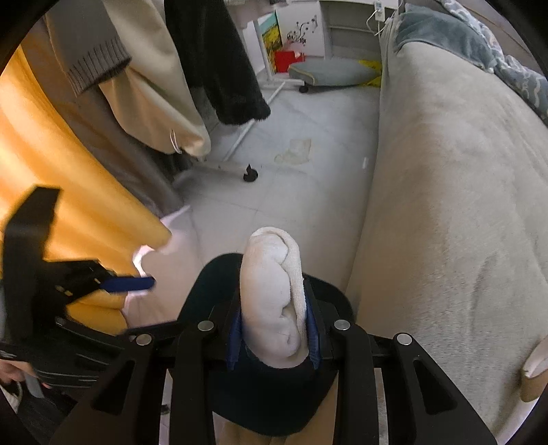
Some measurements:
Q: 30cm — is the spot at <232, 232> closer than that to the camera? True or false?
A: false
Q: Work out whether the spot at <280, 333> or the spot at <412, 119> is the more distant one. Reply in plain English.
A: Given the spot at <280, 333> and the spot at <412, 119>, the farther one from the lens is the spot at <412, 119>.
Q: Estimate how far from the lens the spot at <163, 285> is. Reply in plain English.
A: Looking through the camera, the spot at <163, 285> is about 59.5cm away.
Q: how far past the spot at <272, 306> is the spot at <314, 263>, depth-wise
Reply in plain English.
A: The offset in depth of the spot at <314, 263> relative to the spot at <272, 306> is 46.0cm.
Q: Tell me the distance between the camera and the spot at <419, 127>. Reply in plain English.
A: The distance between the lens and the spot at <419, 127> is 20.7cm.
